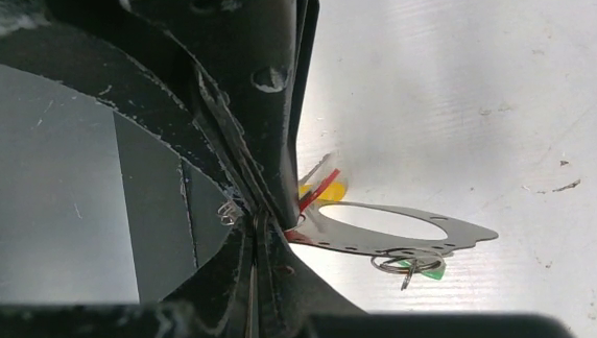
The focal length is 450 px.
Straight-line distance, the surface at (105, 191) to the surface at (145, 197)?
Answer: approximately 1.8 in
am i right that the surface at (105, 191) is further from camera than the surface at (422, 87)
Answer yes or no.
Answer: yes
Give the depth of the surface at (554, 212) relative to the camera.
Answer: approximately 12.8 in
Do you think the surface at (145, 197) or the surface at (504, 260) is closer to the camera?
Answer: the surface at (504, 260)
